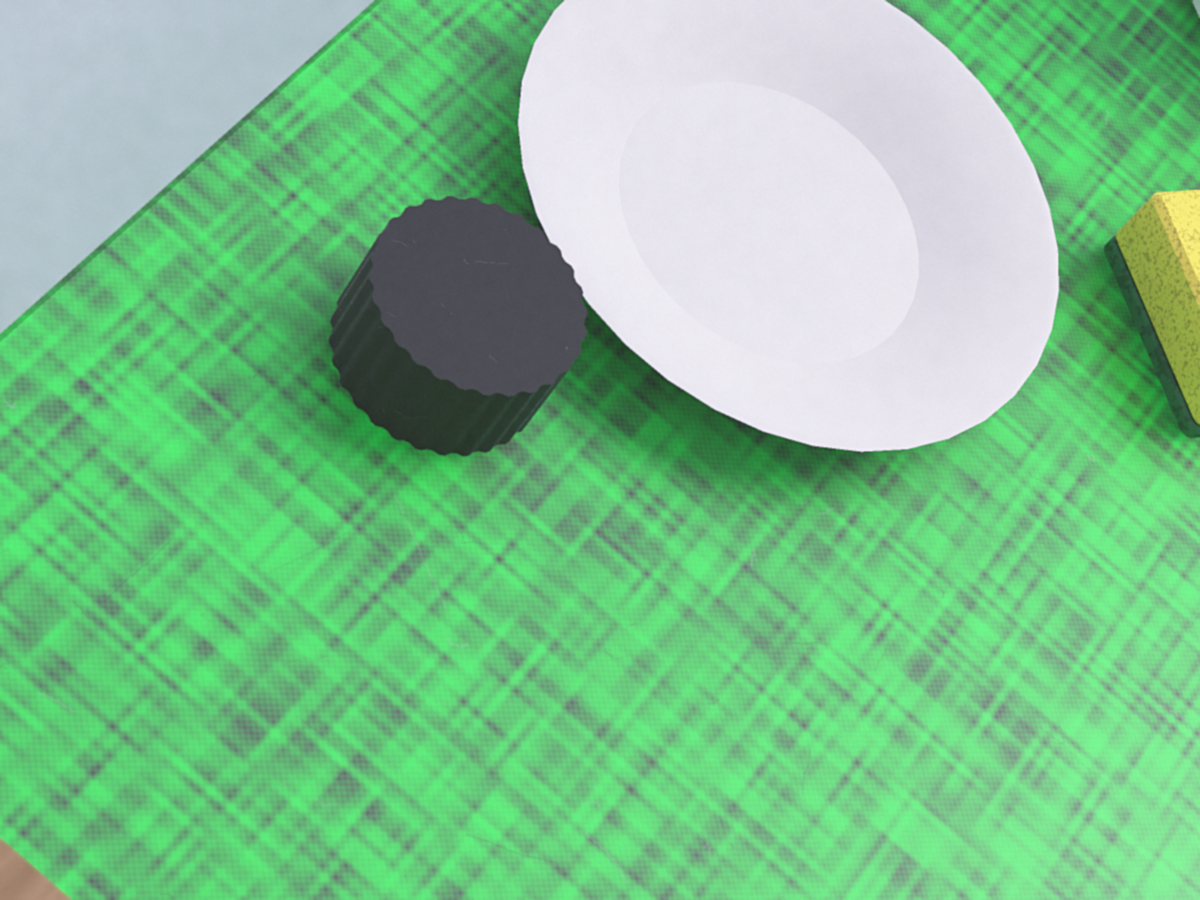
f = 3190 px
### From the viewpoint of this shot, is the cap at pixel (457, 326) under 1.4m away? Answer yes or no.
Yes

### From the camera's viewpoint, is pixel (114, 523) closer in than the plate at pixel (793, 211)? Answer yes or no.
Yes

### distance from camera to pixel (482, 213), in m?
Roughly 0.805m

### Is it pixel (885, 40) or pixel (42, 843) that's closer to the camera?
Pixel (42, 843)

